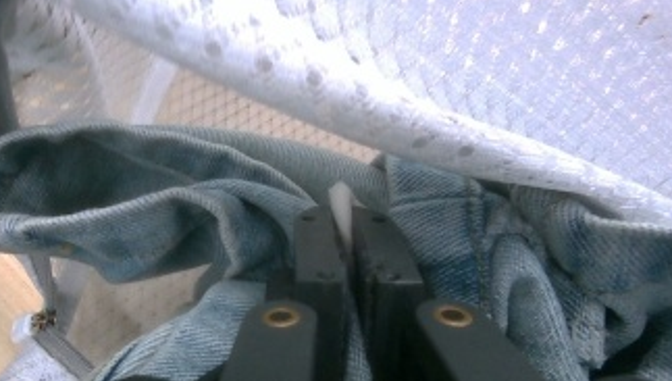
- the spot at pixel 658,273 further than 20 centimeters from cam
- No.
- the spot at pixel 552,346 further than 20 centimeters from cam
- No.
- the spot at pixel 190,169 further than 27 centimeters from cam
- No.
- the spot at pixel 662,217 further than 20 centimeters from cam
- No.
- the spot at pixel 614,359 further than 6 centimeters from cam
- Yes.
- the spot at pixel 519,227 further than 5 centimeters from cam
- Yes.
